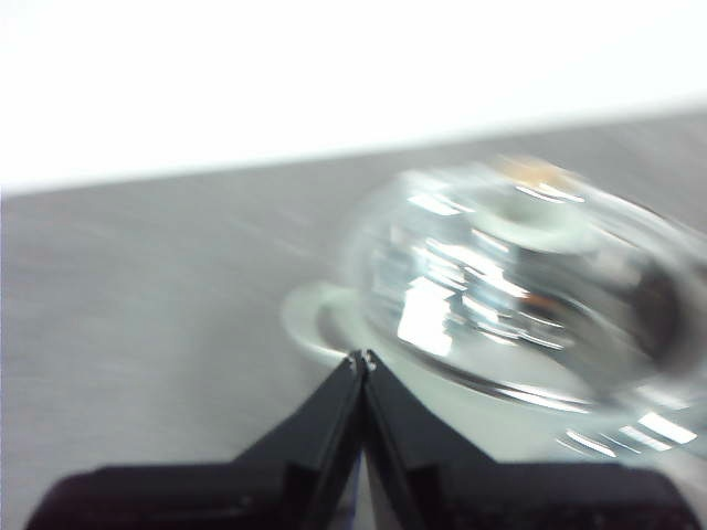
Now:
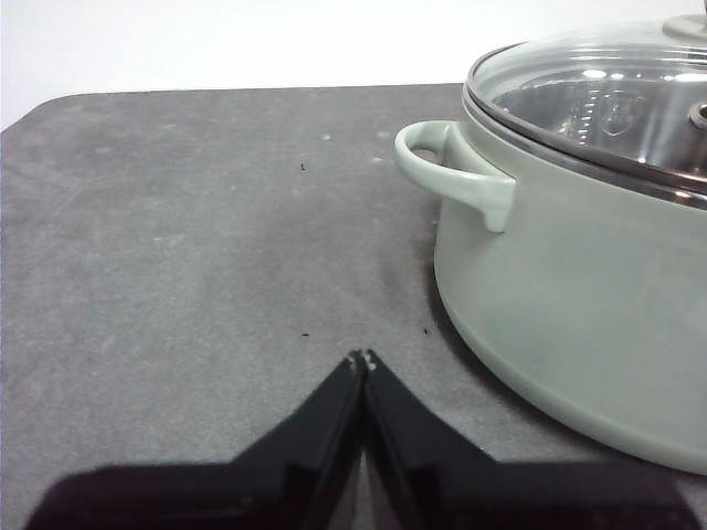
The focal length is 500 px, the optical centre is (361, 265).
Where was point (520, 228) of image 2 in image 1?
hidden
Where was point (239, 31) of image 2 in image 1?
[159, 125]
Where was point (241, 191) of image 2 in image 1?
[175, 299]
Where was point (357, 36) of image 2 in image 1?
[271, 121]
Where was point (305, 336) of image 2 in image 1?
hidden
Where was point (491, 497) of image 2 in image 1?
on the gripper
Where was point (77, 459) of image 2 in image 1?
out of view
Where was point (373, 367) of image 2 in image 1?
on the gripper
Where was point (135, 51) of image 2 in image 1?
[59, 150]
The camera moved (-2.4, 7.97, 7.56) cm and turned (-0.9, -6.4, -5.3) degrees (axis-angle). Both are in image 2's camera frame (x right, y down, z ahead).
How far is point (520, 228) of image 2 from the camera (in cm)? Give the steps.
Match in image 1: hidden, so can't triangulate
Depth by eye ≈ 20.5 cm
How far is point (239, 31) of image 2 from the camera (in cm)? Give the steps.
Match in image 1: (159, 125)
Lens distortion: small
Without the rotation = (159, 125) rotated by (0.9, 6.4, 5.3) degrees = (234, 107)
Parallax in y = 107 - 31 = 76 px
Pixels from centre = 107 - 265 = -158 px
Depth = (focal length × move down - pixels from centre × move ahead) / parallax = (500 × 7.97 - (-158) × 7.56) / 76 = (3985 - (-1194.48)) / 76 = 5179.48 / 76 = 68.2 cm
